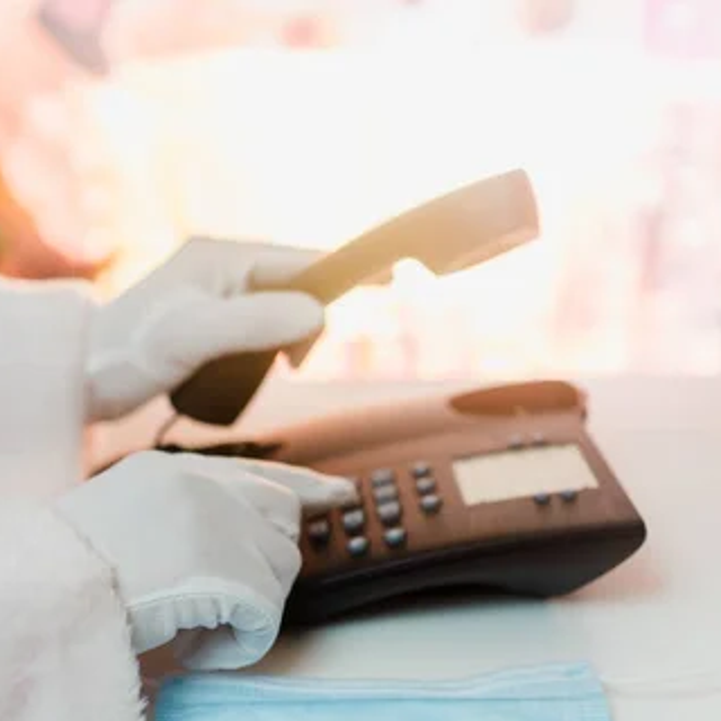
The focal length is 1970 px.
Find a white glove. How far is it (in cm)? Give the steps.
Location: (201, 548)
Edges: (57, 512), (300, 564)
Size in pixels = √((300 − 57)² + (564 − 512)²) = 249 px
Real size ≈ 9.4 cm
Distance = focal length × real size / size in pixels = 1970 × 9.4 / 249 = 74.4 cm
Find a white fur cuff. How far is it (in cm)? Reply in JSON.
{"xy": [7, 656], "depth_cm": 68.4}
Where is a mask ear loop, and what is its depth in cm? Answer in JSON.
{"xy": [679, 690], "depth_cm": 75.5}
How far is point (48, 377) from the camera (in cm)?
88.3
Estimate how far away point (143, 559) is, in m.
0.724
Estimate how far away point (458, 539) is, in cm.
78.9
